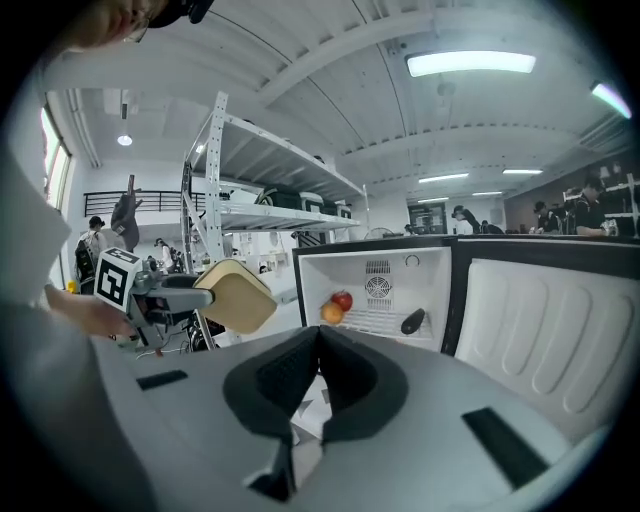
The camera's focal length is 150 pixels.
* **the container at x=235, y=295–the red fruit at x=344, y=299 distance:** 0.395 m
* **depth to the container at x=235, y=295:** 0.242 m
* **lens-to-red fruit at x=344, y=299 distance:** 0.542 m
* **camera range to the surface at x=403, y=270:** 0.484 m
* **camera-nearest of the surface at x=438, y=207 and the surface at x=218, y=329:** The surface at x=218, y=329
